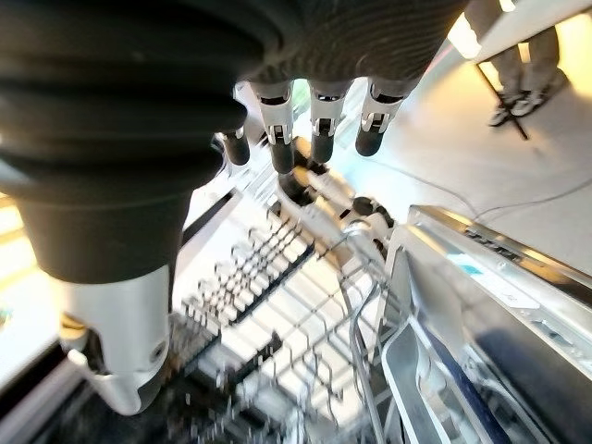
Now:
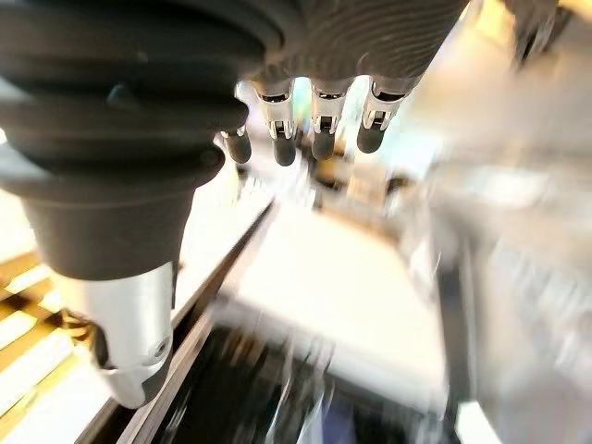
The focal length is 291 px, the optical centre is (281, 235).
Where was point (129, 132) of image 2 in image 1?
on the gripper
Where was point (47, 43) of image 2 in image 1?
on the gripper
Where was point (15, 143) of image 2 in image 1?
on the gripper
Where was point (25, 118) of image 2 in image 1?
on the gripper
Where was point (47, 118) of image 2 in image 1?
on the gripper
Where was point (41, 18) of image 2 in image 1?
on the gripper
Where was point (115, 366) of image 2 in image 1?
on the gripper
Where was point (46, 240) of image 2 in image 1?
on the gripper
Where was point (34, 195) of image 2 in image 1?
on the gripper
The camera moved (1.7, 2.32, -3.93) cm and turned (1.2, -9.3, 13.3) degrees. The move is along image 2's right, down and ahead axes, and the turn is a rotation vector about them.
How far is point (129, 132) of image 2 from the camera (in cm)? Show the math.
In image 1: it moves with the camera, so can't triangulate
Depth by eye ≈ 5.7 cm
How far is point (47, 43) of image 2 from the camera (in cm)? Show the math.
In image 1: it moves with the camera, so can't triangulate
Depth by eye ≈ 4.4 cm
